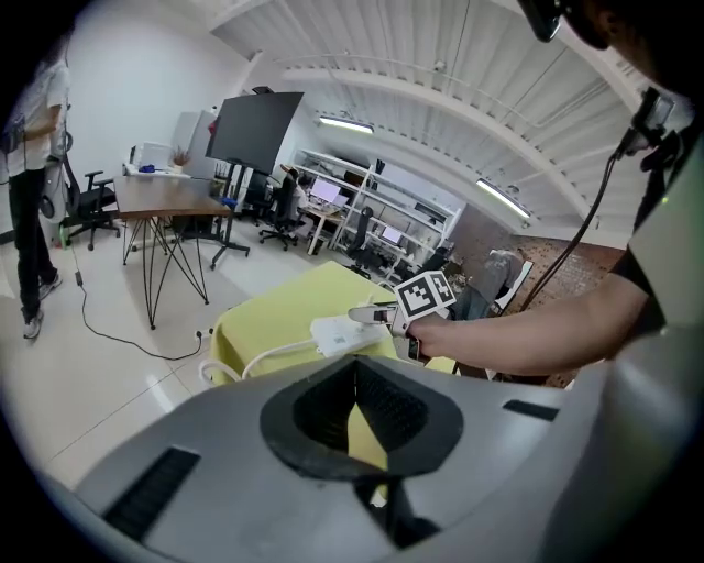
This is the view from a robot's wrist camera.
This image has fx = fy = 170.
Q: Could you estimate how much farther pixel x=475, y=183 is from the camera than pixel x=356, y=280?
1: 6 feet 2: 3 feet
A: 1: 6 feet
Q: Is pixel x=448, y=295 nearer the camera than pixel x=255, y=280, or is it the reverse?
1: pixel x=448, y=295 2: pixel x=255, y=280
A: 1: pixel x=448, y=295
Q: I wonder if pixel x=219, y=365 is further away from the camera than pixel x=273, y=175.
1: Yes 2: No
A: 2: No
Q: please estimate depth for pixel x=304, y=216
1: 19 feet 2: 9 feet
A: 2: 9 feet
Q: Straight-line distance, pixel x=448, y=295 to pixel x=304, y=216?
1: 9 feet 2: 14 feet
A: 1: 9 feet
